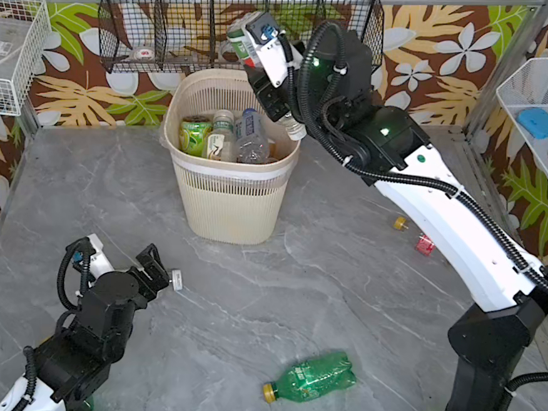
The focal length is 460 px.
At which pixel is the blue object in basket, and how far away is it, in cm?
(537, 121), 87.4 cm
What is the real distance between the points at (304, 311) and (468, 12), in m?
0.734
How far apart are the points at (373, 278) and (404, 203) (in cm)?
50.1
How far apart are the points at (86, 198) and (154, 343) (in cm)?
39.1
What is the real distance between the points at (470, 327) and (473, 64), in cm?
81.3
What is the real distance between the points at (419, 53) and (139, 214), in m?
0.759
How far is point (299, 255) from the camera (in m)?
0.996
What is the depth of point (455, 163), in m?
1.171
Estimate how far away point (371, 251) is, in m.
1.002
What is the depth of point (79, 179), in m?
1.124
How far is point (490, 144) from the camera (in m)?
1.188
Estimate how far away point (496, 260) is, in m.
0.463
